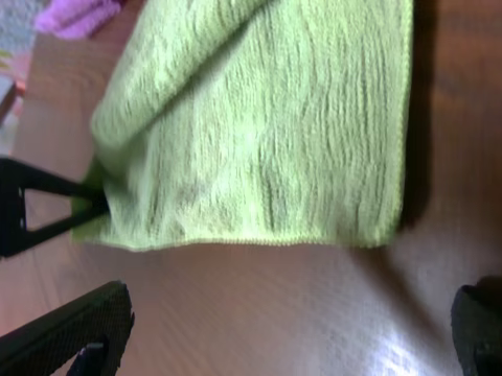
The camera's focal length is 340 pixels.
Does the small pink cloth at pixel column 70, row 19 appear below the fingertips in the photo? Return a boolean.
False
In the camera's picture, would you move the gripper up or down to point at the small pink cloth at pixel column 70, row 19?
up
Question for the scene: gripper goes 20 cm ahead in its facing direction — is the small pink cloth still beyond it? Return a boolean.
True
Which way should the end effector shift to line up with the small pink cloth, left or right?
left
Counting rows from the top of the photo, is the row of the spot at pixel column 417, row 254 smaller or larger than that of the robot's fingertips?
Smaller
